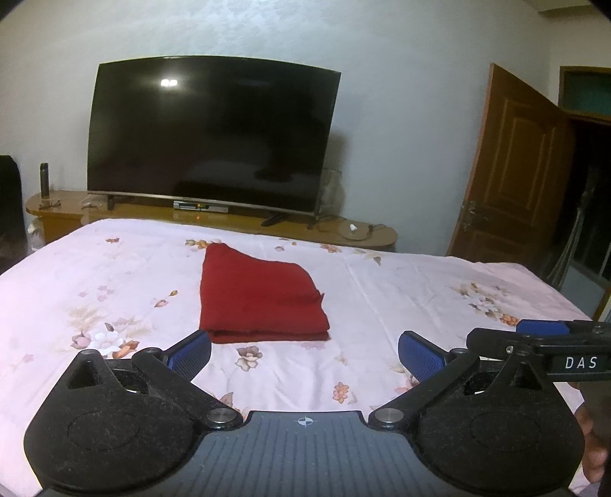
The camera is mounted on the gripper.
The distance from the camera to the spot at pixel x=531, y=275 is 957 mm.
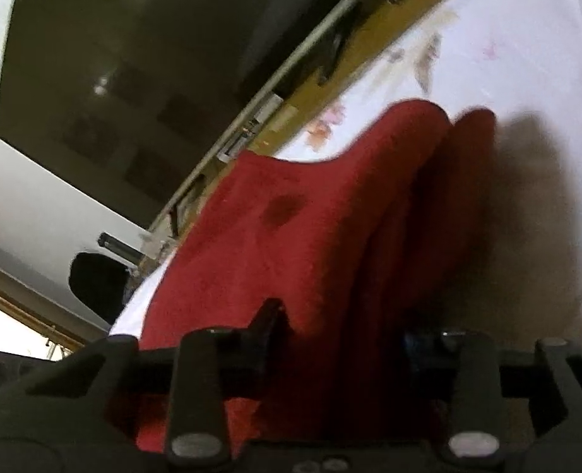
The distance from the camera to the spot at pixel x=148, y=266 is 1705 mm.
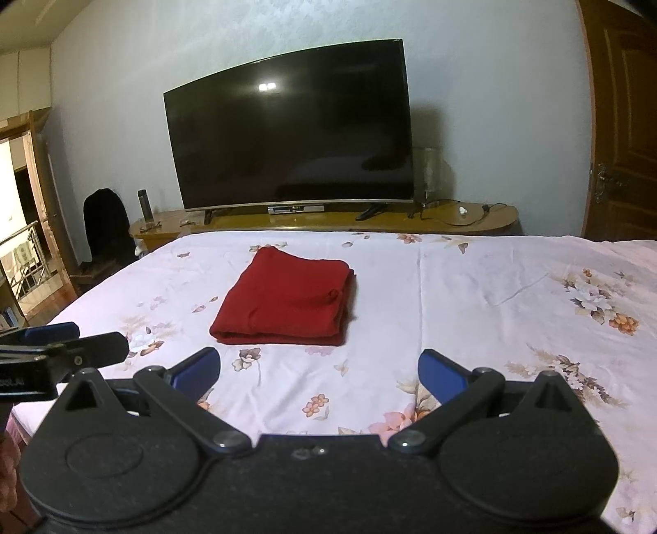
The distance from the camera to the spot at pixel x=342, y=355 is 441 mm.
